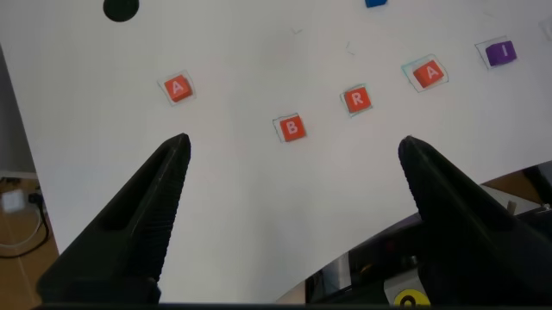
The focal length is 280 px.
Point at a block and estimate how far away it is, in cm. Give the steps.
Location: (428, 73)
Opposite edges: (418, 81), (438, 67)
Span in the image = √((438 - 418)² + (81 - 67)²) = 24 px
Physical span ≈ 3.4 cm
Depth = focal length · physical span / span in the image = 280 · 3.4 / 24 = 39.7 cm
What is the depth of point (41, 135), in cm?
42.1
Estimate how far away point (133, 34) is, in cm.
43.9
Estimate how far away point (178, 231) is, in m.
0.400
